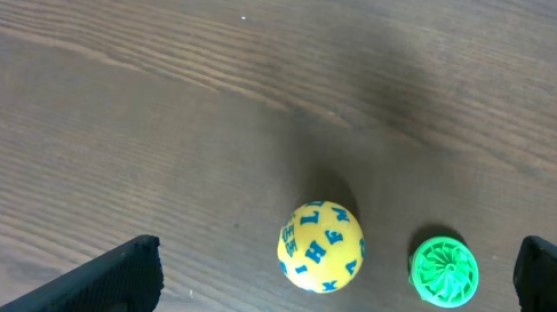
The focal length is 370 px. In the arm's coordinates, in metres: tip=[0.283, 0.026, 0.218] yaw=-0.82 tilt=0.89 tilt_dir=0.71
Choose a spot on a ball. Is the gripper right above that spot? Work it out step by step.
Ball: at (321, 246)
Going straight down, the gripper lands at: (317, 280)
Error right in the picture ≈ 0.002 m
Error up in the picture ≈ 0.021 m
Picture right, in the arm's axes = (cos(yaw), sin(yaw)) = (cos(-0.82), sin(-0.82)) = (0.682, -0.731)
Picture up, in the arm's axes = (-sin(yaw), cos(yaw)) = (0.731, 0.682)
Move = error right * picture right + error up * picture up = 0.002 * (0.682, -0.731) + 0.021 * (0.731, 0.682) = (0.017, 0.013) m
Goal = tip + move = (0.283, 0.026) + (0.017, 0.013) = (0.300, 0.039) m
Length of the move = sqrt(0.017^2 + 0.013^2) = 0.021 m
Lined up (within 0.02 m)? 0.021 >= 0.02, so no
